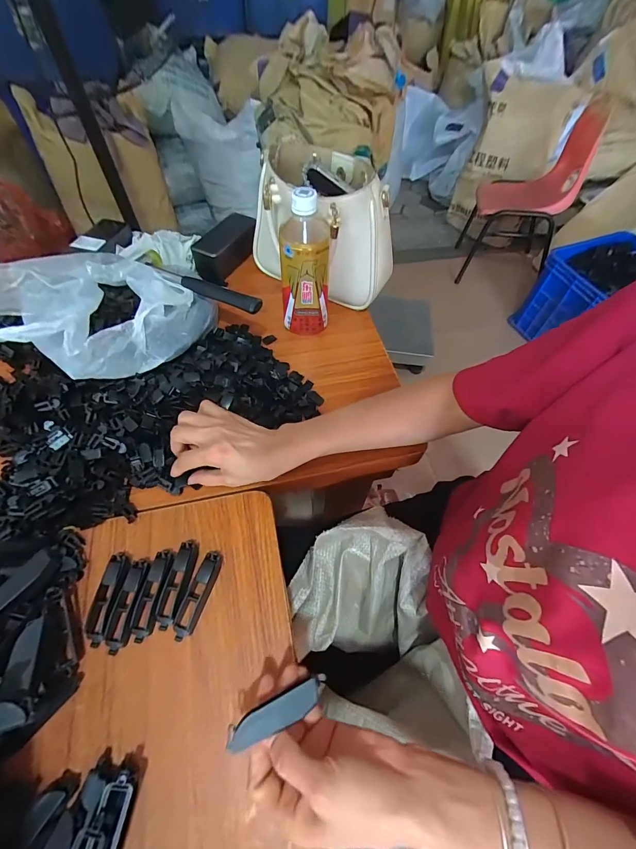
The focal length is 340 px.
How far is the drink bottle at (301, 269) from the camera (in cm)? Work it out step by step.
Edges: (304, 186), (304, 334)
Real span ≈ 20.4 cm
Span in pixels = 334 - 186 = 148 px
Depth = focal length · real span / span in pixels = 340 · 20.4 / 148 = 46.9 cm
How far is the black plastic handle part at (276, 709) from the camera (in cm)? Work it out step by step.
Edges: (226, 743), (323, 688)
Real span ≈ 8.1 cm
Span in pixels = √((323 - 226)² + (743 - 688)²) = 112 px
Depth = focal length · real span / span in pixels = 340 · 8.1 / 112 = 24.6 cm
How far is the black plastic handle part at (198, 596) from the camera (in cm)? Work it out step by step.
Edges: (217, 551), (177, 640)
Real span ≈ 9.3 cm
Span in pixels = √((217 - 177)² + (640 - 551)²) = 98 px
Depth = focal length · real span / span in pixels = 340 · 9.3 / 98 = 32.3 cm
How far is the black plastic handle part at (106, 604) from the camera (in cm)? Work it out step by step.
Edges: (124, 554), (90, 645)
Real span ≈ 9.2 cm
Span in pixels = √((124 - 90)² + (645 - 554)²) = 97 px
Depth = focal length · real span / span in pixels = 340 · 9.2 / 97 = 32.2 cm
